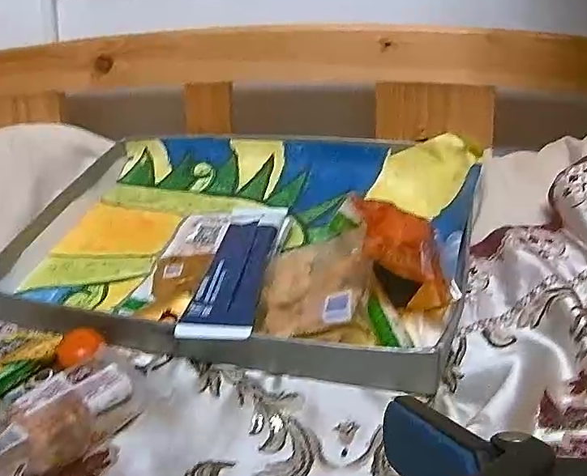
(1) Is the point at (x=259, y=223) out past 300 mm from the camera? (Y/N)
Solution: Y
(2) How far does the point at (x=526, y=50) lie from the point of view of this shot?
Solution: around 542 mm
(3) How far away does the point at (x=567, y=83) sit from the point where this was shot?
Solution: around 549 mm
(4) Estimate how far from the lens the point at (x=498, y=388) is.
Solution: around 307 mm
(5) Find the depth of the point at (x=213, y=81).
Solution: around 588 mm
(6) depth of the point at (x=72, y=211)
Solution: around 543 mm
